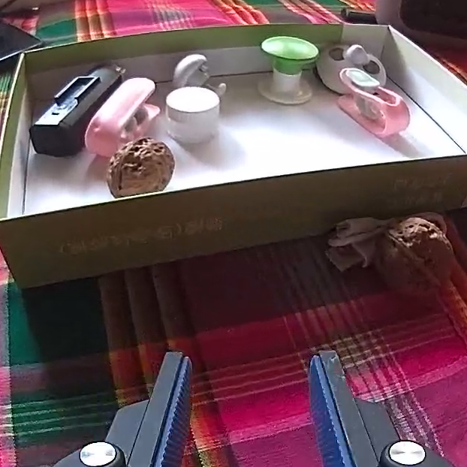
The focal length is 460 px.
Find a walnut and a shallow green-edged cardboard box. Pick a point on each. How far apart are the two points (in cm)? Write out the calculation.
Walnut: pixel (143, 166), depth ≈ 17.9 cm
Shallow green-edged cardboard box: pixel (323, 186), depth ≈ 17.0 cm
Gap across the image ≈ 7.0 cm
Depth gap = 17.9 - 17.0 = 0.9 cm
Distance = √(gap across the image² + depth gap²) = √(7.0² + 0.9²) = 7.1 cm
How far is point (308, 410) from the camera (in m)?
0.142
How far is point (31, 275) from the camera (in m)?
0.155
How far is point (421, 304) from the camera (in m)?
0.174
